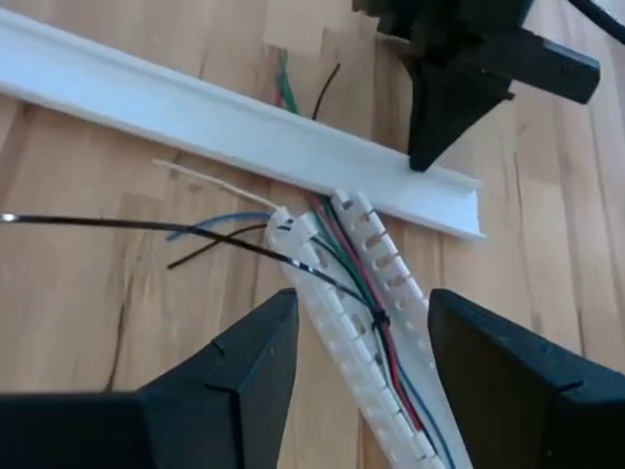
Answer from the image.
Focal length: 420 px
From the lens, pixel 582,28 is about 0.430 m away.
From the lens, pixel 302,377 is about 0.253 m away.
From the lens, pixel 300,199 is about 0.286 m away.
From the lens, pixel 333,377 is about 0.258 m away.
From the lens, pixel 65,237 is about 0.240 m away.
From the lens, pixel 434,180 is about 0.318 m away.
